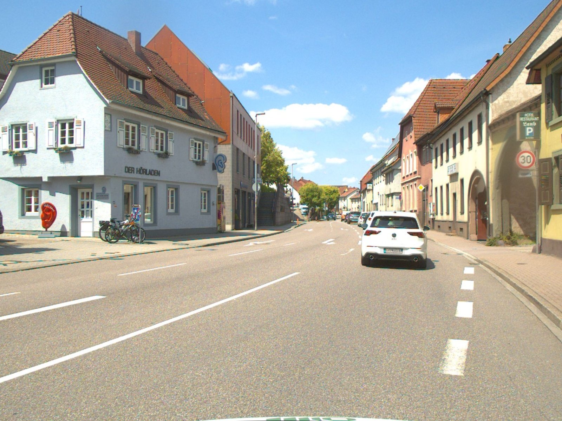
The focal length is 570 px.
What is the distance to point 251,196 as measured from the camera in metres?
48.9

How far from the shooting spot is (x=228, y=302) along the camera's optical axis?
364 inches

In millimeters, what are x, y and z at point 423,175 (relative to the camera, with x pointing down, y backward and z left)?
(-2750, -46413, -11638)

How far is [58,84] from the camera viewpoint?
25634 mm

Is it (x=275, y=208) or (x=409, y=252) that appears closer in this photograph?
(x=409, y=252)

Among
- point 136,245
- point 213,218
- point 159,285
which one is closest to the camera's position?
point 159,285

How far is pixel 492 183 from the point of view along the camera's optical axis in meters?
24.0

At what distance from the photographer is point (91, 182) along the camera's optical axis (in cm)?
2561

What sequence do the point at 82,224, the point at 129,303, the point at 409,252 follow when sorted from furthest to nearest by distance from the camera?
the point at 82,224, the point at 409,252, the point at 129,303

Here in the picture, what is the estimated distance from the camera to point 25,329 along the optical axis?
714cm

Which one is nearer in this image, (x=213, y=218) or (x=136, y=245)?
(x=136, y=245)

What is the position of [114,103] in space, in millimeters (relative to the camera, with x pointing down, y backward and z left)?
(-4375, -24332, 7153)

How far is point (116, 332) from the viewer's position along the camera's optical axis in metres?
6.96

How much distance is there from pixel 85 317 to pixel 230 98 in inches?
1368

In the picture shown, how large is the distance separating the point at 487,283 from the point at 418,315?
445 cm

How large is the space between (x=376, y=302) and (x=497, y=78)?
690 inches

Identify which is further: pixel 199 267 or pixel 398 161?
pixel 398 161

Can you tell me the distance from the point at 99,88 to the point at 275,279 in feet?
52.1

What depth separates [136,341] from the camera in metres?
6.64

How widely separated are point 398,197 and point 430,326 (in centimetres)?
5507

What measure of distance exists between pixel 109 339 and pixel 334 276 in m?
7.10

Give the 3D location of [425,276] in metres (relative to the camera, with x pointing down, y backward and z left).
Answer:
(1.49, -13.35, -3.40)

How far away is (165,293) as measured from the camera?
33.9ft
